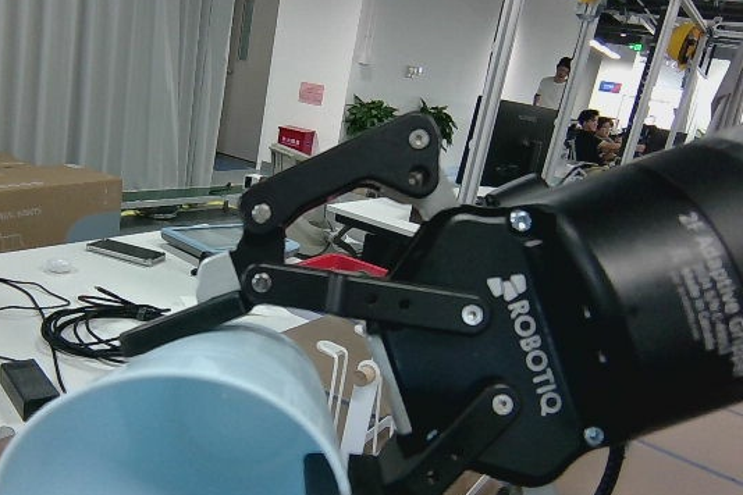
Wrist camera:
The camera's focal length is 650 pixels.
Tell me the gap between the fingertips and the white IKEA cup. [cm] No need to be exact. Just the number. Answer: 7
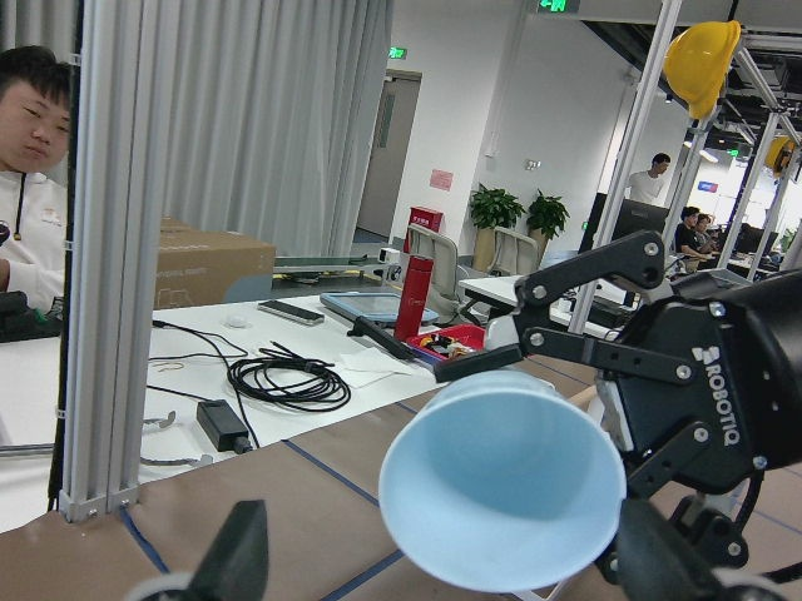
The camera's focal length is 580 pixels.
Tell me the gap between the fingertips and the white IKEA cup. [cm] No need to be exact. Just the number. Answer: 7
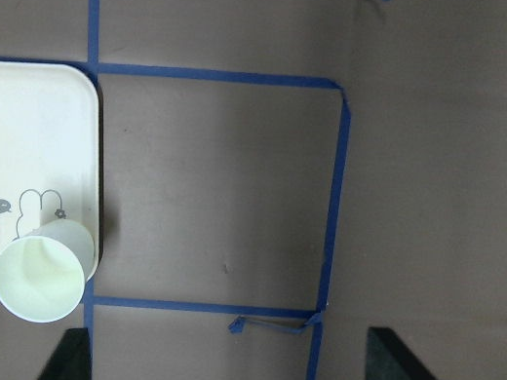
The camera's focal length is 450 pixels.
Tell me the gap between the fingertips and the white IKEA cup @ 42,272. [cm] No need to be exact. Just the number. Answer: 34
